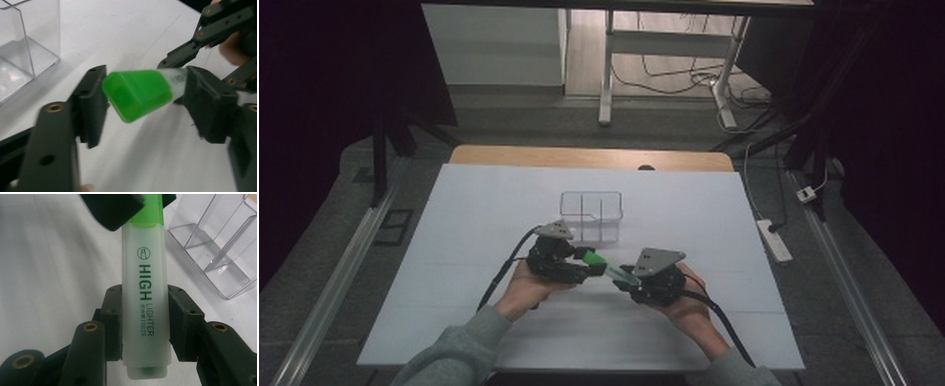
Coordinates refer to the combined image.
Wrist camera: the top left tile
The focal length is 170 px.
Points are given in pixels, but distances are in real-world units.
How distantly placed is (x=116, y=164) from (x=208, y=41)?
138mm

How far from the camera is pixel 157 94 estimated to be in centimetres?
9.9

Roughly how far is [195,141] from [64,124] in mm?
179

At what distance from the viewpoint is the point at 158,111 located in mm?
214

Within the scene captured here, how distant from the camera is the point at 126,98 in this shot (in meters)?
0.087

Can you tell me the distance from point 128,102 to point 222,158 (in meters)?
0.178

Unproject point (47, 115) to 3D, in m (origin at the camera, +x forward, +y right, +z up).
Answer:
(0.074, -0.033, -0.008)

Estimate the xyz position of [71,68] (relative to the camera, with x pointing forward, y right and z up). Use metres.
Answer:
(0.212, -0.068, 0.033)

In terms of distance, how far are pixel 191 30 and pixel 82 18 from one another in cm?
21.6

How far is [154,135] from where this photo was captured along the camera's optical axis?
0.195 meters

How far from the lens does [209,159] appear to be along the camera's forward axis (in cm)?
19.8

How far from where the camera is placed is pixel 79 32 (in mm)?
252

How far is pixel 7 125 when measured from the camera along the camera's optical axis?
158 mm

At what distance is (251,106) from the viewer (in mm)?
79

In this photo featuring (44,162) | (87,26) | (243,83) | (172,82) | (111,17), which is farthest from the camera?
(111,17)

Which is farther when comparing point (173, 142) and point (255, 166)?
point (173, 142)

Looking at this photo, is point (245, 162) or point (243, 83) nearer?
point (245, 162)
